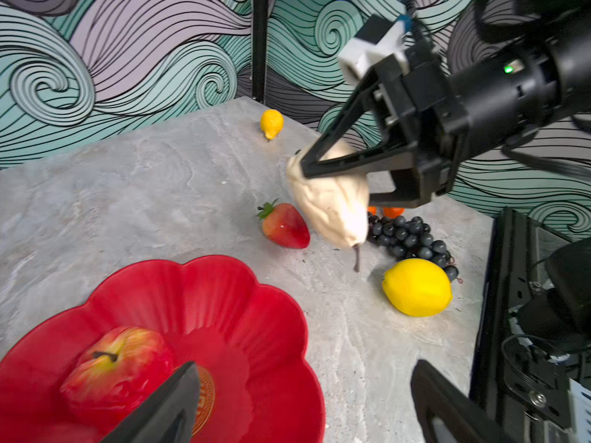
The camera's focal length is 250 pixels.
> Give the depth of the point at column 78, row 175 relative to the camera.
Approx. 42.9 cm
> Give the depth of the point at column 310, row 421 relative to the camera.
Approx. 19.9 cm
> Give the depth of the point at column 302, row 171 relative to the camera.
Approx. 18.8 cm
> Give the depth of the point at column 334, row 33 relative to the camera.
Approx. 60.1 cm
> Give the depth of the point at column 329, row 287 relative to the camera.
Approx. 34.3 cm
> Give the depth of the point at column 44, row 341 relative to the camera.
Approx. 21.7 cm
